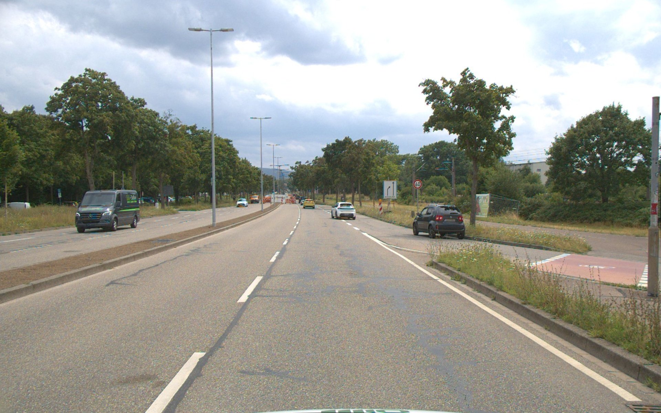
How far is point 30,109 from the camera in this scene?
7550cm

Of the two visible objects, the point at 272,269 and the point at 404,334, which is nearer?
the point at 404,334

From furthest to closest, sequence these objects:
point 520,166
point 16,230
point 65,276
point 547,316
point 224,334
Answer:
1. point 520,166
2. point 16,230
3. point 65,276
4. point 547,316
5. point 224,334

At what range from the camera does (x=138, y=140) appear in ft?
192

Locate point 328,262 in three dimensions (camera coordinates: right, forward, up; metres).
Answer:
(-0.18, 14.36, -1.45)

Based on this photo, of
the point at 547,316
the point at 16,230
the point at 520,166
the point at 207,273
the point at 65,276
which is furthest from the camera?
the point at 520,166

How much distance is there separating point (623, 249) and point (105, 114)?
39877 millimetres

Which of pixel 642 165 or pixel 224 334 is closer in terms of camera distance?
pixel 224 334

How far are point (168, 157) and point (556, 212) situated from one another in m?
44.8

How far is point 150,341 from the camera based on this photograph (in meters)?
6.10

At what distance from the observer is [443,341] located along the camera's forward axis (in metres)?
6.25

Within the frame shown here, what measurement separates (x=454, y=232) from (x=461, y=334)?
67.5 feet

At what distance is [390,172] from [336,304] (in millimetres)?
45559

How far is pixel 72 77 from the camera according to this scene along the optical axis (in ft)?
152

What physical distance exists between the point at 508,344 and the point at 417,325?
3.97 feet

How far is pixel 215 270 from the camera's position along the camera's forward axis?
40.3ft

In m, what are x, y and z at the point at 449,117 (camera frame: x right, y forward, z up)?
(5.90, 28.81, 4.23)

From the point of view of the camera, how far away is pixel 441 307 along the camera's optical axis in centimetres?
827

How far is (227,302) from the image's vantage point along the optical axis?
8476 mm

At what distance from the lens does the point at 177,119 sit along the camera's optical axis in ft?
225

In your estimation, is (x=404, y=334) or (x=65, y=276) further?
(x=65, y=276)

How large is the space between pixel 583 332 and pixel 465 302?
2.62 metres

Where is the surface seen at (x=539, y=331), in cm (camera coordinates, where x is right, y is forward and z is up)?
(249, 677, -150)
